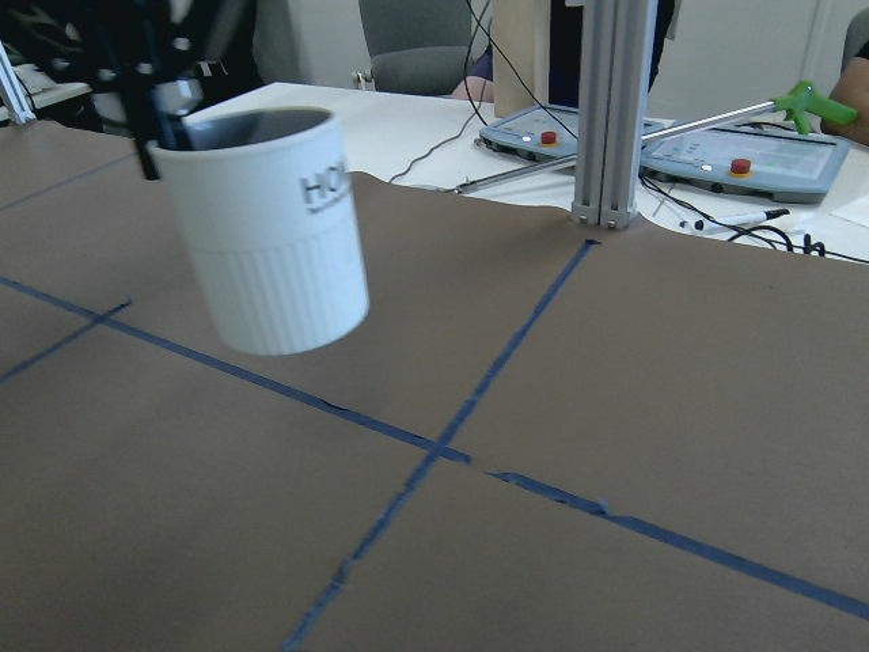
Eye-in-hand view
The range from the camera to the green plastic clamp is 106.5 centimetres.
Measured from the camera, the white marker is 89.5 centimetres away.
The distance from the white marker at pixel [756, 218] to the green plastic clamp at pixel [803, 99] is 33.2 centimetres.
